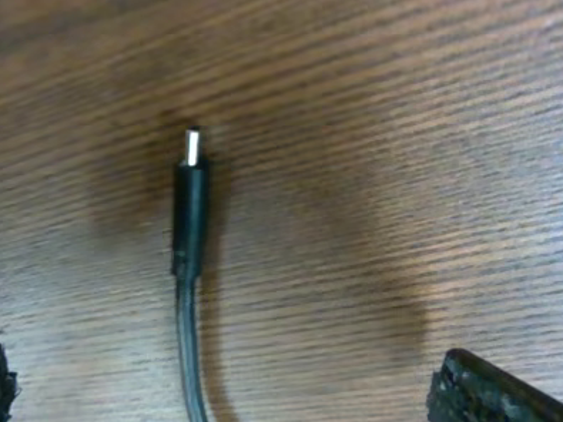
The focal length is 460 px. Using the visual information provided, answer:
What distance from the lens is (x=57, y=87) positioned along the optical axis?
3.75 inches

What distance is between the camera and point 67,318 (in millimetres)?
118

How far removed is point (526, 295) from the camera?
101mm

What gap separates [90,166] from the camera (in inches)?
3.98

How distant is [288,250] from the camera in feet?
0.340

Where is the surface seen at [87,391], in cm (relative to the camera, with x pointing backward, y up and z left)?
(-12.7, -5.1, 5.5)

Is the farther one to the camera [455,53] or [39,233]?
[39,233]

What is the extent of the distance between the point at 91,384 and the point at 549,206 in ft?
0.392

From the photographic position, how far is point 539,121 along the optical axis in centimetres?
8.9

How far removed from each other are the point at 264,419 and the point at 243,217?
57 mm

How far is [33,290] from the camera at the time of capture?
4.57 inches

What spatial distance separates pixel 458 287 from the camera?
0.336 ft

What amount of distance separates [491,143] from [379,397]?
0.064 m

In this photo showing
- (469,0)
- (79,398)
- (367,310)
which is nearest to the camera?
(469,0)

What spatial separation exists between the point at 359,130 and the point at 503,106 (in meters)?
0.026

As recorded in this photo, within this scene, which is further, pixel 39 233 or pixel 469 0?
pixel 39 233

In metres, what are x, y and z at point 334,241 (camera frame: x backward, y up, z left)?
(-0.102, -0.006, -0.011)

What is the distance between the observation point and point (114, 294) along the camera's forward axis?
0.113 metres

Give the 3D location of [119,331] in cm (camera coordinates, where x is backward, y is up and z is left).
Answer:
(-11.8, -3.2, 4.3)

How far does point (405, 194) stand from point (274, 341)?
0.153ft

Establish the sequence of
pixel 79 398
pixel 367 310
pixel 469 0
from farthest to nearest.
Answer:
pixel 79 398, pixel 367 310, pixel 469 0

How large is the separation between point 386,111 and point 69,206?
74mm
